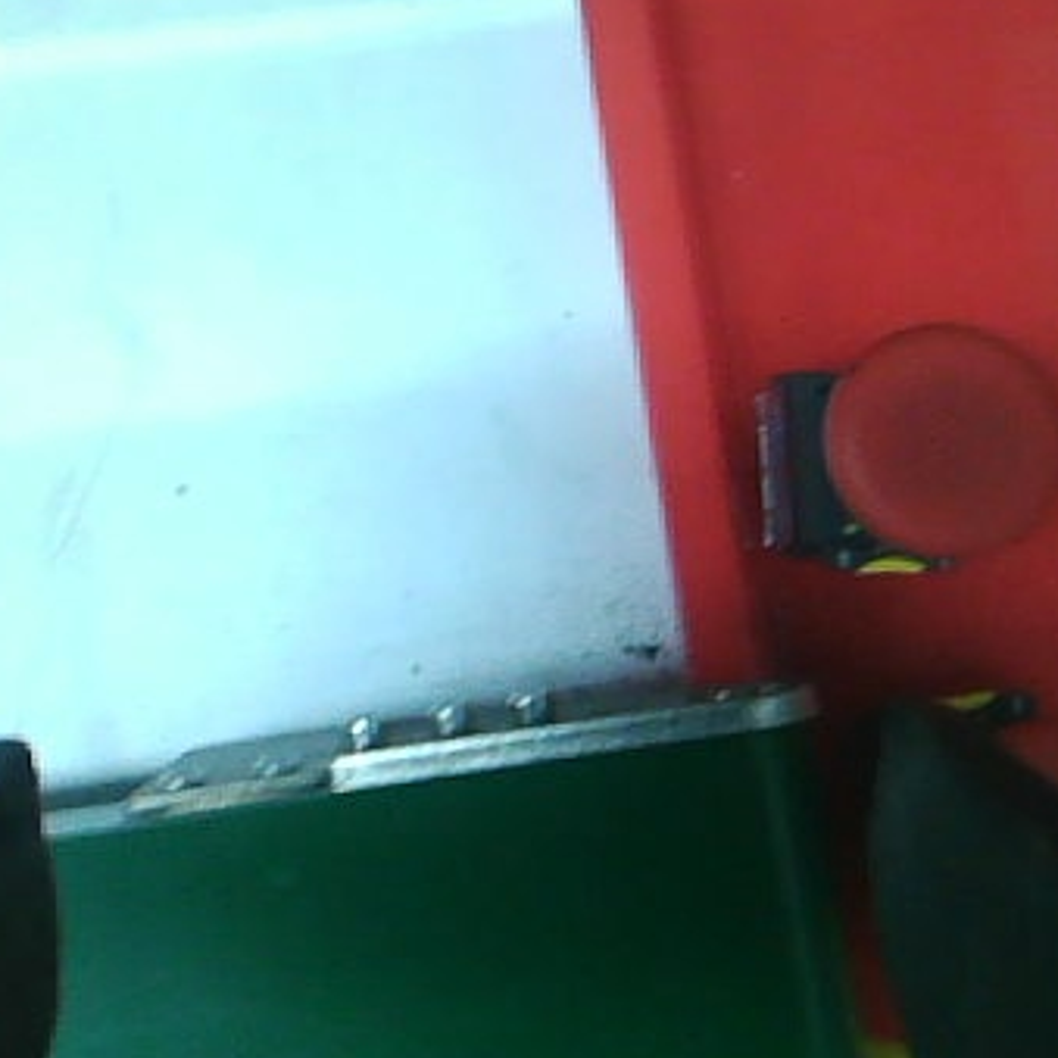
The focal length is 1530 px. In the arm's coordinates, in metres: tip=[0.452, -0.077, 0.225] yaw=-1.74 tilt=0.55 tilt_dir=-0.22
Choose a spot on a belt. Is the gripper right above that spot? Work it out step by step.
Belt: pixel (457, 990)
Spot straight below the gripper: (458, 777)
Offset right in the picture ≈ -0.001 m
Offset up in the picture ≈ -0.032 m
Picture right, in the arm's axes = (cos(yaw), sin(yaw)) = (cos(-1.74), sin(-1.74)) = (-0.168, -0.986)
Picture up, in the arm's axes = (-sin(yaw), cos(yaw)) = (0.986, -0.168)
Move = offset right × picture right + offset up × picture up = -0.001 × (-0.168, -0.986) + (-0.032) × (0.986, -0.168) = (-0.031, 0.006) m
New position = tip + move = (0.452, -0.077) + (-0.031, 0.006) = (0.421, -0.071) m
Length of the move = √((-0.031)² + 0.006²) = 0.032 m
Lined up (within 0.02 m)? 0.032 ≥ 0.02, so no
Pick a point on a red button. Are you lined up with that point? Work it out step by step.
Red button: pixel (931, 447)
Spot straight below the gripper: (458, 777)
Offset right in the picture ≈ 0.076 m
Offset up in the picture ≈ 0.049 m
Picture right, in the arm's axes = (cos(yaw), sin(yaw)) = (cos(-1.74), sin(-1.74)) = (-0.168, -0.986)
Picture up, in the arm's axes = (-sin(yaw), cos(yaw)) = (0.986, -0.168)
Move = offset right × picture right + offset up × picture up = 0.076 × (-0.168, -0.986) + 0.049 × (0.986, -0.168) = (0.036, -0.083) m
New position = tip + move = (0.452, -0.077) + (0.036, -0.083) = (0.488, -0.160) m
Length of the move = √(0.036² + (-0.083)²) = 0.090 m
Lined up (within 0.02 m)? 0.090 ≥ 0.02, so no
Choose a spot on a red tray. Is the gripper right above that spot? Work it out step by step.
Red tray: pixel (1022, 117)
Spot straight below the gripper: (458, 777)
Offset right in the picture ≈ 0.123 m
Offset up in the picture ≈ 0.132 m
Picture right, in the arm's axes = (cos(yaw), sin(yaw)) = (cos(-1.74), sin(-1.74)) = (-0.168, -0.986)
Picture up, in the arm's axes = (-sin(yaw), cos(yaw)) = (0.986, -0.168)
Move = offset right × picture right + offset up × picture up = 0.123 × (-0.168, -0.986) + 0.132 × (0.986, -0.168) = (0.109, -0.143) m
New position = tip + move = (0.452, -0.077) + (0.109, -0.143) = (0.561, -0.220) m
Length of the move = √(0.109² + (-0.143)²) = 0.180 m
Lined up (within 0.02 m)? 0.180 ≥ 0.02, so no
